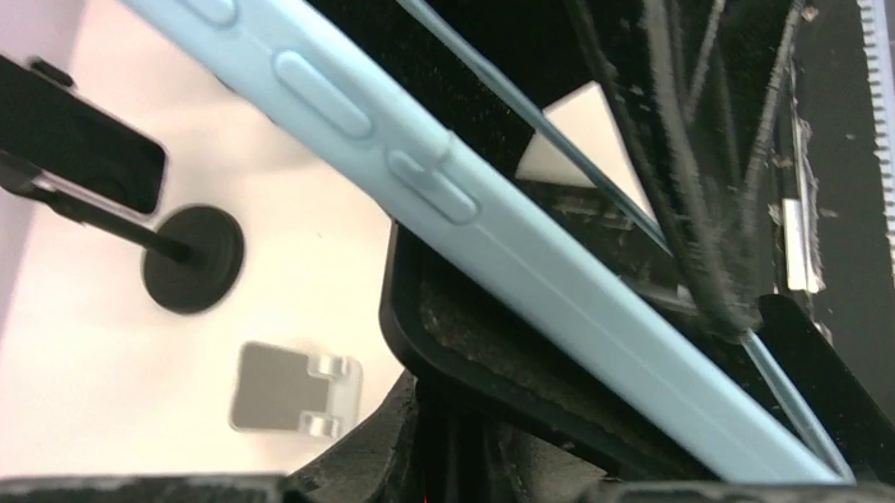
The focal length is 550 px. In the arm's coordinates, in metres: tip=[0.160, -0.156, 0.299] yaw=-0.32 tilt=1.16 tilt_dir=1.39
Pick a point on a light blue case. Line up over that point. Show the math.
Light blue case: pixel (281, 56)
Where the gripper would land: (573, 423)
Offset right in the image ≈ 0.009 m (measured in the arm's xy plane; from this camera angle, the point appears left of the landing spot)
Offset up in the image ≈ 0.027 m
Image right, in the arm's axes = (cos(yaw), sin(yaw)) = (cos(-0.32), sin(-0.32)) = (0.949, -0.315)
Image up, in the arm's axes = (-sin(yaw), cos(yaw)) = (0.315, 0.949)
Move = offset right × image right + offset up × image up = 0.009 × (0.949, -0.315) + 0.027 × (0.315, 0.949) = (0.017, 0.023) m
Target = tip + move = (0.160, -0.156) + (0.017, 0.023) = (0.177, -0.133) m
Length of the move = √(0.017² + 0.023²) = 0.029 m
Lined up before the move (within 0.02 m)? 0.029 ≥ 0.02, so no
